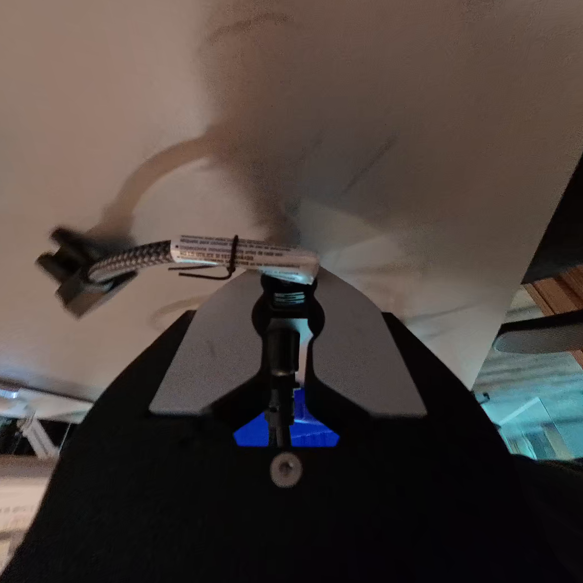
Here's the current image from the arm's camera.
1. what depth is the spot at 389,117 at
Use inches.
4.2 in
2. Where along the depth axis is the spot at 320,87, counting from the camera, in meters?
0.098 m
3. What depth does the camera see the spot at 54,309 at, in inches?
8.1 in
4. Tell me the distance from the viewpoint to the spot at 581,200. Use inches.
7.2 in
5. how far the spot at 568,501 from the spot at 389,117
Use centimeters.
41.9 cm
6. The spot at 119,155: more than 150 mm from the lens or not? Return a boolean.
false
